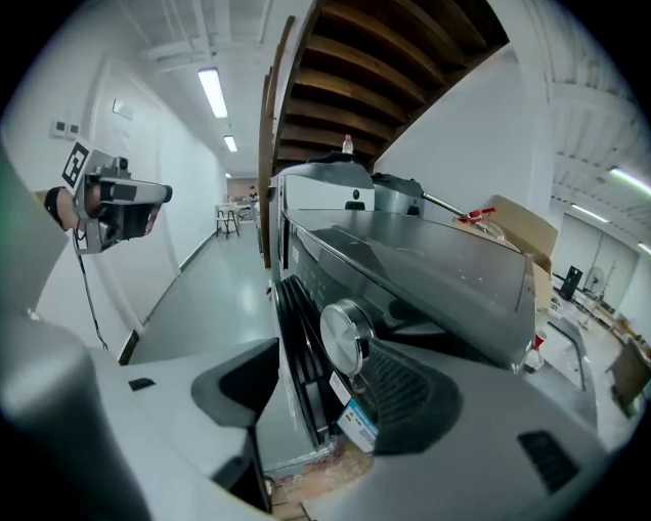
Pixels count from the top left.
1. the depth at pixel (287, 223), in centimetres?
The depth is 32.3 centimeters.
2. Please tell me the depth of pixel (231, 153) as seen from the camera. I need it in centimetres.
About 313.4 centimeters from the camera.
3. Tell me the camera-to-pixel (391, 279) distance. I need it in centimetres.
Approximately 10.6 centimeters.
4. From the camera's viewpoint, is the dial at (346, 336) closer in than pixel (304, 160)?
Yes.
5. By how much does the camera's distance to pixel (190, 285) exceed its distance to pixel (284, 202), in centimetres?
Close to 60.7 centimeters.
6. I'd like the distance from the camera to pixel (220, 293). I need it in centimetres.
It's about 137.8 centimeters away.
